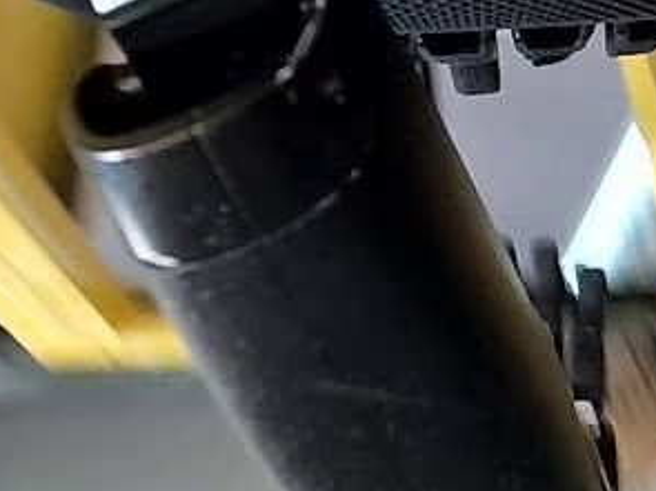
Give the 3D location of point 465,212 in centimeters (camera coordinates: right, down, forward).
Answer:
(1.3, -0.3, 6.2)

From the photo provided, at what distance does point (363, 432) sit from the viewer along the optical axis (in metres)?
0.065

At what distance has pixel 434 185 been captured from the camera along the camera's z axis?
0.059m

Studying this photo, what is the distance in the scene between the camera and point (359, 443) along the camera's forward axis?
6.5 centimetres

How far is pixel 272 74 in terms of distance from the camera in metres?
0.053

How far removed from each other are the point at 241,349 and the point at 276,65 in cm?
2.5

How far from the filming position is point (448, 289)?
0.060 meters

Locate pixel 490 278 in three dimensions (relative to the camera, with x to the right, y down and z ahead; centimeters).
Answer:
(1.5, 0.3, 6.3)

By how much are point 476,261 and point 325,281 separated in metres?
0.015

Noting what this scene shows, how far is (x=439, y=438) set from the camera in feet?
0.212

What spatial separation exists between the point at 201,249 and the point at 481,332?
26 mm

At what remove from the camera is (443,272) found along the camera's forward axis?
6.0 centimetres

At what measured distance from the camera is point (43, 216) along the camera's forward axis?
295 millimetres

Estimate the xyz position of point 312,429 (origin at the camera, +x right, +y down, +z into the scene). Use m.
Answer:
(-0.001, 0.017, 0.065)

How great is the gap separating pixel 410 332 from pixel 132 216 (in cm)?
2.5

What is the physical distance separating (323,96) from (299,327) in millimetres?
20

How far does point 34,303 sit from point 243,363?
32.2 cm

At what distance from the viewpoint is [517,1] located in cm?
6.5
